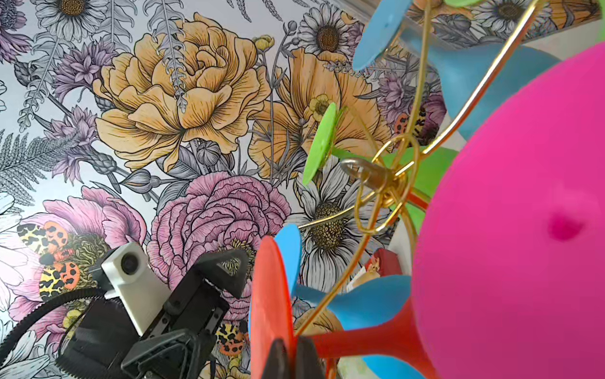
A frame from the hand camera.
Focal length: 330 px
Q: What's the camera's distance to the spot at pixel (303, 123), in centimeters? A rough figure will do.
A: The spot at pixel (303, 123) sits about 72 cm away.
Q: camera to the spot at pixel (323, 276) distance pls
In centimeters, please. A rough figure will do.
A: About 77 cm from the camera.
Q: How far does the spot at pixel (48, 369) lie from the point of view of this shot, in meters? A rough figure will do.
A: About 0.68 m.
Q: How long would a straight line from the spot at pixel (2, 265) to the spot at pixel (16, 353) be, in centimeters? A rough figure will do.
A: Approximately 17 cm.
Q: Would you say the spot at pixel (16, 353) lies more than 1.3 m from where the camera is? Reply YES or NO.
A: NO
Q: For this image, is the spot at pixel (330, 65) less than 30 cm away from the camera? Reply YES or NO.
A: NO
